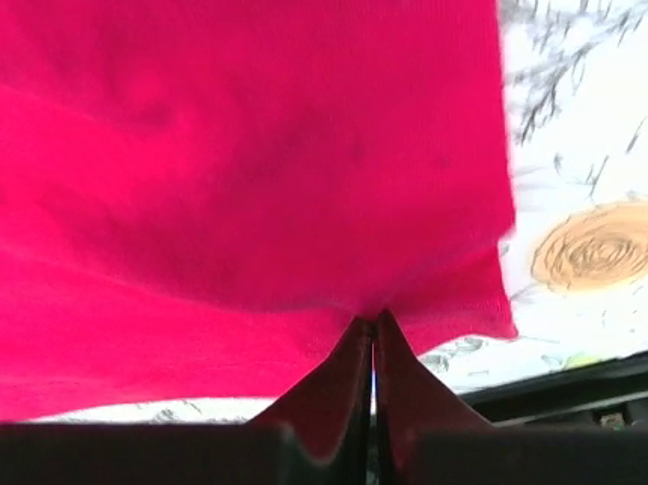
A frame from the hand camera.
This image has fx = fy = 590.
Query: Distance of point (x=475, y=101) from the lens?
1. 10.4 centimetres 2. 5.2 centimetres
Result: 1
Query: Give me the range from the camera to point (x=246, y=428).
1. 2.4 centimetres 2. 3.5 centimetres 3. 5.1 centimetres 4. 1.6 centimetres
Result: 2
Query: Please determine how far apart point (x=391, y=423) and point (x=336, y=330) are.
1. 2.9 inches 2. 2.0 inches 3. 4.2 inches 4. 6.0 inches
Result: 1
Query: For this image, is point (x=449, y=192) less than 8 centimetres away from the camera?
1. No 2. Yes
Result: 1
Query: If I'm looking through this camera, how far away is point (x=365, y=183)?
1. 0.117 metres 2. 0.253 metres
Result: 1
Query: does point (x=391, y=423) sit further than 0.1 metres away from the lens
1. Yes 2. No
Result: 2
